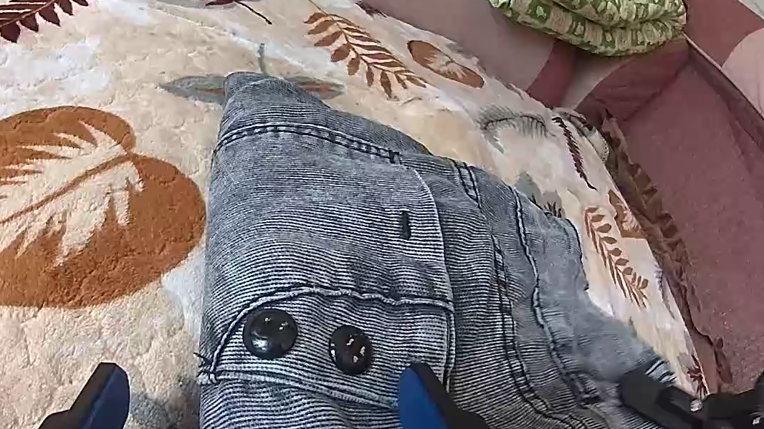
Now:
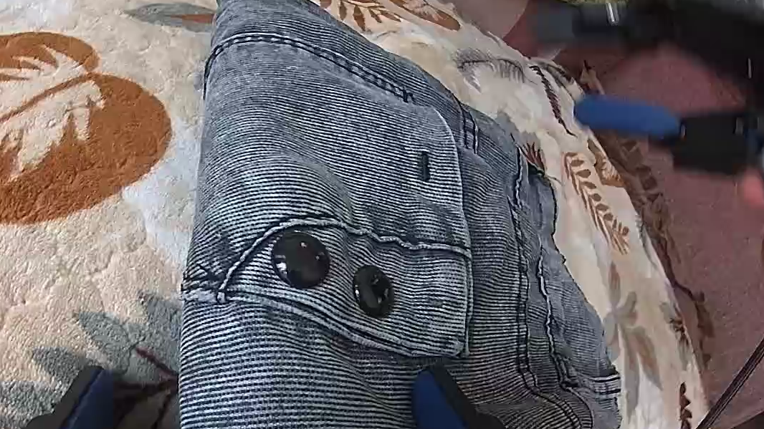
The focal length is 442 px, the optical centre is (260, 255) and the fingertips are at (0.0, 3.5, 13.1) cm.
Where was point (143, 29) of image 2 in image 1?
[178, 104]
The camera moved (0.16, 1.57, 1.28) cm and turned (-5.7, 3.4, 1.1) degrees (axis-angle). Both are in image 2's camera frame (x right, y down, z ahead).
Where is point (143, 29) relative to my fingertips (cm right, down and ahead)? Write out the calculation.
Same point in image 1: (178, 104)
Lens distortion: too large to triangulate
Estimated depth ~ 21.1 cm
Right of the camera ~ -6.3 cm
Down from the camera ~ -12.3 cm
From the fingertips = (right, down, depth) - fingertips = (-6.3, -12.3, 21.1) - (0.0, 3.5, 13.1) = (-6.3, -15.8, 8.0) cm
Between the fingers? no
